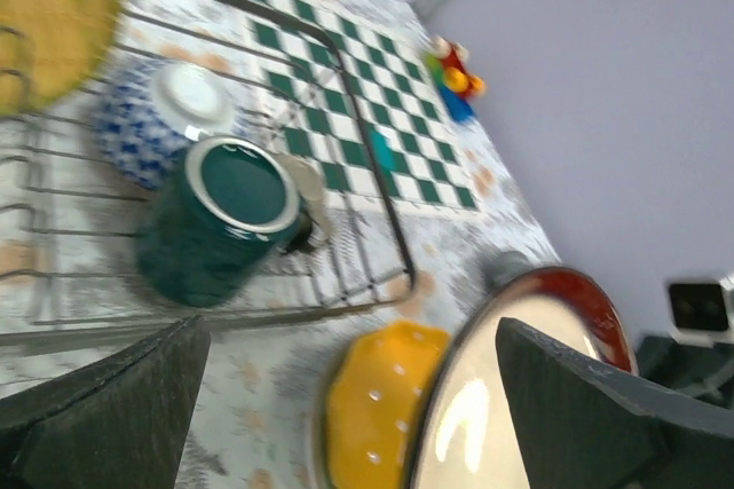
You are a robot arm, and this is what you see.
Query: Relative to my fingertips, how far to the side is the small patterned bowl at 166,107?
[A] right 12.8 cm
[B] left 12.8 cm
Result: B
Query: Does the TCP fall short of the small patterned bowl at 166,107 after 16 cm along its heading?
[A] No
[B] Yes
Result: B
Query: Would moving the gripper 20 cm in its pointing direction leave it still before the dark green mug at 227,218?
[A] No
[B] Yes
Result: A
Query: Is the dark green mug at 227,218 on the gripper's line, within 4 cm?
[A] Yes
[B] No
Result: B
